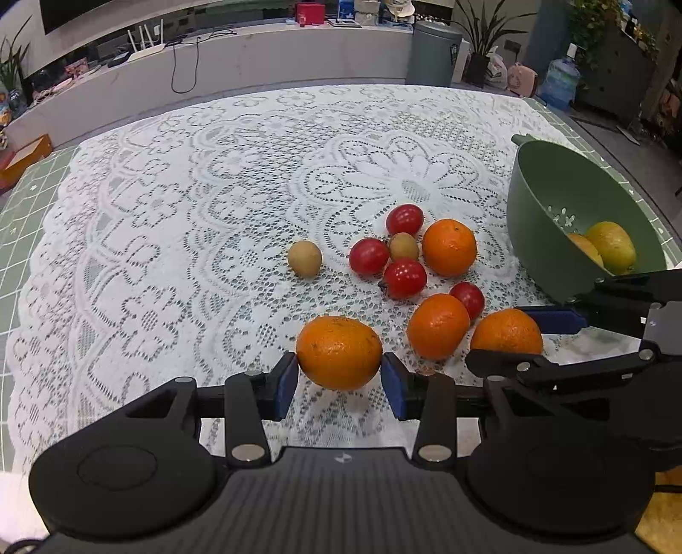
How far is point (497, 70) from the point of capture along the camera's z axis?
1.588 m

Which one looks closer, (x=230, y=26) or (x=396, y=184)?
(x=396, y=184)

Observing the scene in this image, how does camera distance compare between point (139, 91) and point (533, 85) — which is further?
point (533, 85)

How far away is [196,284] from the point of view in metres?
0.237

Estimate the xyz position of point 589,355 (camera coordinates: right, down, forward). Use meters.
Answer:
(0.228, 0.065, 0.222)

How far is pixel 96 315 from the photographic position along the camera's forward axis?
8.34 inches

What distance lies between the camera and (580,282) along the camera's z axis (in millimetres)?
196

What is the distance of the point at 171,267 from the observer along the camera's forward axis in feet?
0.798

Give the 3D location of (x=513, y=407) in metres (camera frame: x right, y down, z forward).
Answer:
(0.053, 0.038, 0.083)

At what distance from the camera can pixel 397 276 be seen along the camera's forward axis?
225mm

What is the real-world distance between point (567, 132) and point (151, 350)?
793 mm

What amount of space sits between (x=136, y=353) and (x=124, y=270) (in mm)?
86

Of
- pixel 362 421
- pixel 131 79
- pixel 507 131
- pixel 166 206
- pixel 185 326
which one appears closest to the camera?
pixel 362 421

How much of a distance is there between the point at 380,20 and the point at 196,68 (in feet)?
3.432

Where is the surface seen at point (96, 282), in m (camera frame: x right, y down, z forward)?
(-0.226, -0.002, 0.228)

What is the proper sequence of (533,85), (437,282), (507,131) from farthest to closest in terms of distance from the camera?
1. (533,85)
2. (507,131)
3. (437,282)

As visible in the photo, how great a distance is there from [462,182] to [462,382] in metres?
0.234

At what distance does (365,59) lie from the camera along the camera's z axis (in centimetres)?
138.8

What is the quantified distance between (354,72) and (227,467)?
183.3 centimetres

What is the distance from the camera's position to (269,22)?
4.202 feet

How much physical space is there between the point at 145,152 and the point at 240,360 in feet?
1.089

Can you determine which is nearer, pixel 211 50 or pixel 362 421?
pixel 362 421

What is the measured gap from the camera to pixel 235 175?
1.030ft
